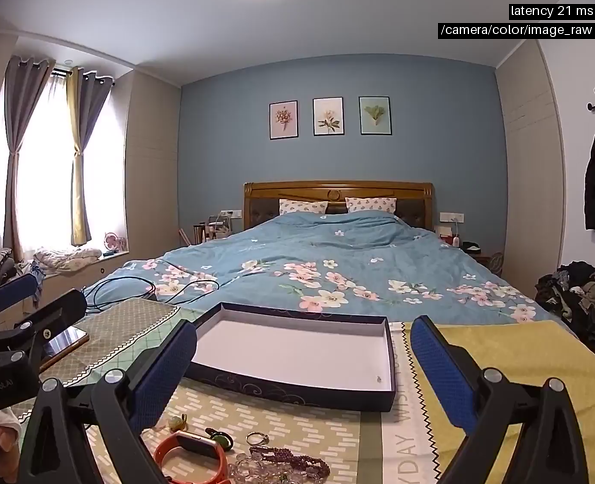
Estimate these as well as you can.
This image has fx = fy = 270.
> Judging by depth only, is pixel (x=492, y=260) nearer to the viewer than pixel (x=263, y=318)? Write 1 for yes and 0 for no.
0
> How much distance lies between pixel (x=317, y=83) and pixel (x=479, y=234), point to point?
About 221 cm apart.
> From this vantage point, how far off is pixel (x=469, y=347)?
It's roughly 33 cm from the lens.
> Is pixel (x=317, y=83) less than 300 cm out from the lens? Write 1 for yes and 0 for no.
1
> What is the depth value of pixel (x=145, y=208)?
Roughly 243 cm from the viewpoint.
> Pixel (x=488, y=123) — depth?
Around 193 cm.
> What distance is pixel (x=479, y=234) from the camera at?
216 cm or so.
